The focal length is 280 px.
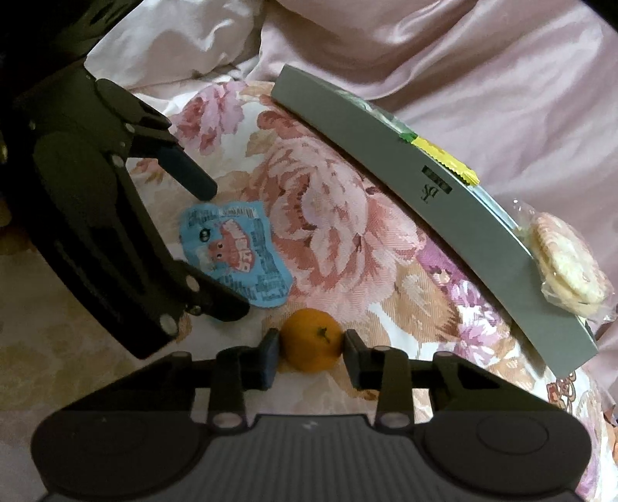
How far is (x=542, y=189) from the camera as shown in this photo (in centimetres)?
31.8

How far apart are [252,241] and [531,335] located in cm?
19.8

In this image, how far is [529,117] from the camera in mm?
296

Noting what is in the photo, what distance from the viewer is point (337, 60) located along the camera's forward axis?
332mm

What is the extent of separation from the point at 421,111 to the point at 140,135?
0.42 meters

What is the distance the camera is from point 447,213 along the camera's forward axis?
163 millimetres

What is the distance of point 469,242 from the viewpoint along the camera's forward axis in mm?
158

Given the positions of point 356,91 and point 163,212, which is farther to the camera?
point 356,91

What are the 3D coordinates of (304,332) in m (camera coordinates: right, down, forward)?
(-0.003, 0.030, 0.133)

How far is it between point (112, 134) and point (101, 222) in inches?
2.20

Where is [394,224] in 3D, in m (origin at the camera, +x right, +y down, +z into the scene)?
(0.056, -0.029, 0.185)

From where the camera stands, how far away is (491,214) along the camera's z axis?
5.57 inches

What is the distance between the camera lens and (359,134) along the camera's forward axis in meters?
0.19

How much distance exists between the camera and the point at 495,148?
347 mm

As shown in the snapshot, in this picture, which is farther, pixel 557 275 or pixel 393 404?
pixel 557 275

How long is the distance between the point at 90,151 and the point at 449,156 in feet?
0.65

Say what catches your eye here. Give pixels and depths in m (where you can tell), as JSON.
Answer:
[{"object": "small orange", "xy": [311, 339], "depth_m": 0.132}, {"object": "packet", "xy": [235, 252], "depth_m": 0.178}, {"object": "crackers", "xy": [567, 263]}]

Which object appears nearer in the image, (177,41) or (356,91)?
(177,41)
